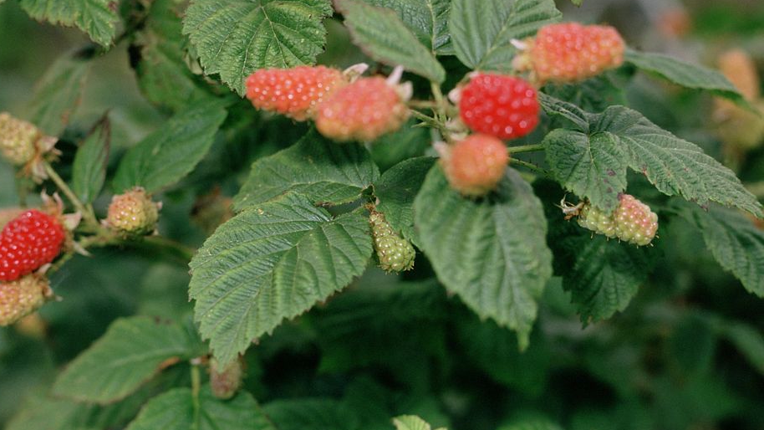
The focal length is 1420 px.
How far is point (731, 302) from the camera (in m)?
0.669
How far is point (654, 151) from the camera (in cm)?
41.5
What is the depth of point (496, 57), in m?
0.402
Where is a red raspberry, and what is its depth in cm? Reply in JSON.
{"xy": [572, 53], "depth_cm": 37.5}
